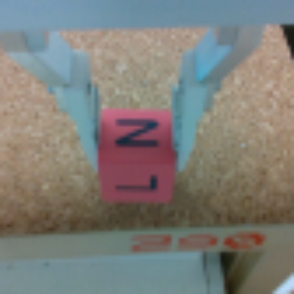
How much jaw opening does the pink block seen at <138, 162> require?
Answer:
approximately 3.6 cm
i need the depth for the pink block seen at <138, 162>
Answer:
approximately 18.1 cm
